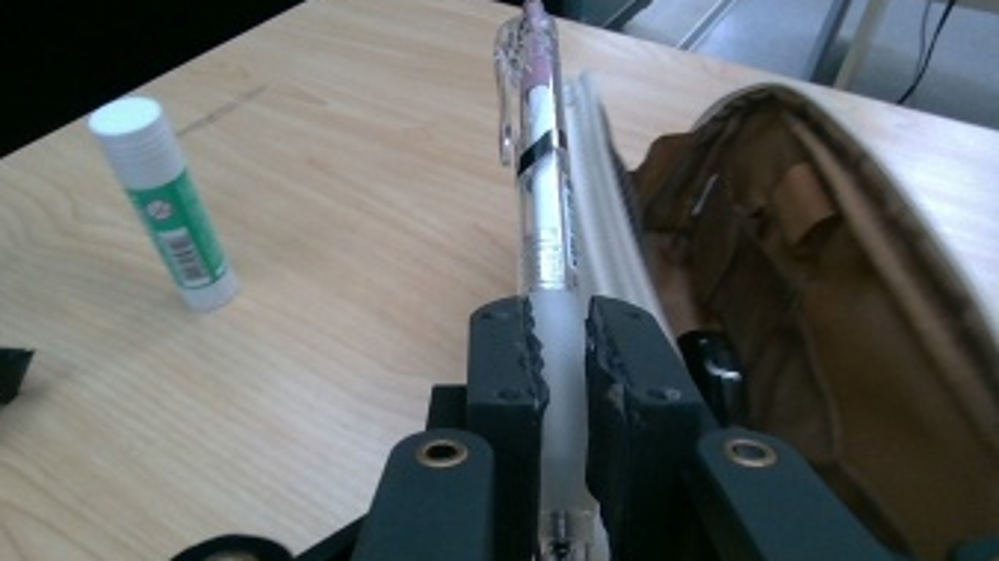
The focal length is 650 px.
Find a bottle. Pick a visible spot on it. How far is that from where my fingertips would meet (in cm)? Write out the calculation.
Where the fingertips would meet: at (554, 350), depth ~ 11.2 cm
Bottle: at (128, 125), depth ~ 23.4 cm
Ahead = object depth - fingertip depth = 23.4 - 11.2 = 12.2 cm
Right of the fingertips ~ -14.6 cm
Down from the fingertips ~ -7.5 cm
Total distance = sqrt(ahead**2 + right**2 + down**2) = sqrt(12.2**2 + (-14.6)**2 + (-7.5)**2) = 20.5 cm
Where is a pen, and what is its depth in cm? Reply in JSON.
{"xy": [568, 556], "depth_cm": 8.7}
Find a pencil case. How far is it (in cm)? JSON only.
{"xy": [761, 234], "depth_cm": 24.2}
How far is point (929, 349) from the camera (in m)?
0.166
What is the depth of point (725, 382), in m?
0.218
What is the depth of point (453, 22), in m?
0.502
